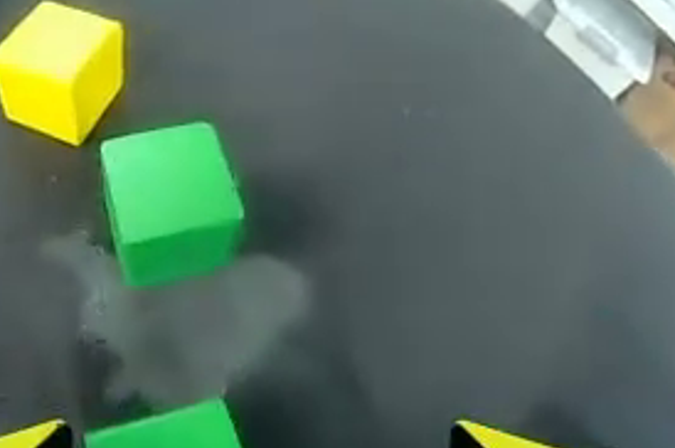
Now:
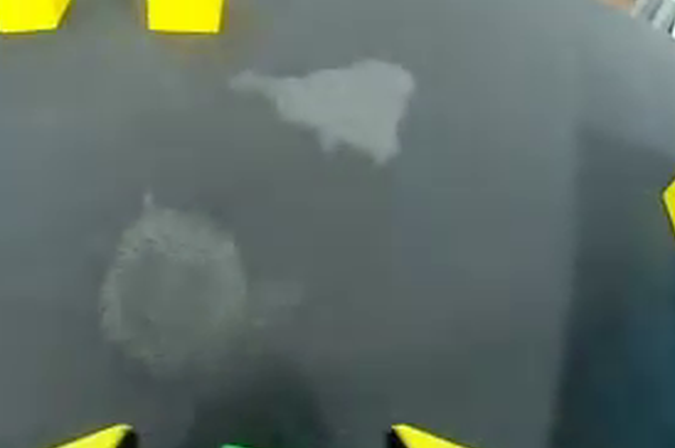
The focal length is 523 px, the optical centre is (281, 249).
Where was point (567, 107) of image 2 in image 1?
[525, 383]
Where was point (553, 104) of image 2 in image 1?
[504, 378]
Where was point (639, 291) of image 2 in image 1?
out of view
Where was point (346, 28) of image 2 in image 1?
[257, 180]
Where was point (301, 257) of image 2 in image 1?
out of view
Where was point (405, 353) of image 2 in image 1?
out of view
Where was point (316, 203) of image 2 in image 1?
out of view
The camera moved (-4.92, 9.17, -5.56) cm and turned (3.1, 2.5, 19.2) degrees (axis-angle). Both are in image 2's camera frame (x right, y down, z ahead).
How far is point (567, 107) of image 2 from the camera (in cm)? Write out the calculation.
Match in image 1: (525, 383)
Lens distortion: too large to triangulate
Estimated depth ≈ 21.2 cm
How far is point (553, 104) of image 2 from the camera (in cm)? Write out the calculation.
Match in image 1: (504, 378)
Lens distortion: too large to triangulate
Estimated depth ≈ 21.0 cm
